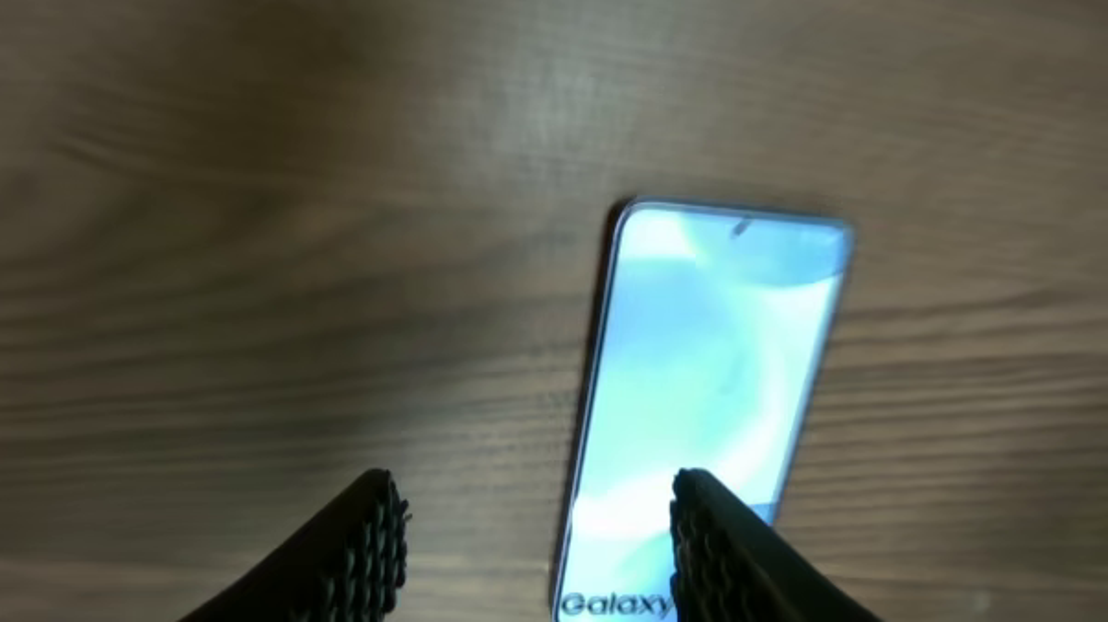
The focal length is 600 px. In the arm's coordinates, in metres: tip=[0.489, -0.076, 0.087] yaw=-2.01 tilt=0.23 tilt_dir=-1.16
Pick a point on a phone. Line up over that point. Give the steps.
Phone: pixel (726, 273)
Where the gripper would land: (471, 316)
Offset right in the image ~ 0.077 m
Offset up in the image ~ 0.014 m
Image right, in the arm's axes = (cos(yaw), sin(yaw)) = (cos(-2.01), sin(-2.01)) = (-0.425, -0.905)
Image up, in the arm's axes = (-sin(yaw), cos(yaw)) = (0.905, -0.425)
Move = offset right * image right + offset up * image up = 0.077 * (-0.425, -0.905) + 0.014 * (0.905, -0.425) = (-0.020, -0.076) m
Goal = tip + move = (0.489, -0.076) + (-0.020, -0.076) = (0.469, -0.152) m
Distance to move = sqrt((-0.020)**2 + (-0.076)**2) = 0.079 m
Lined up to begin with (within 0.02 m)? 0.079 >= 0.02, so no
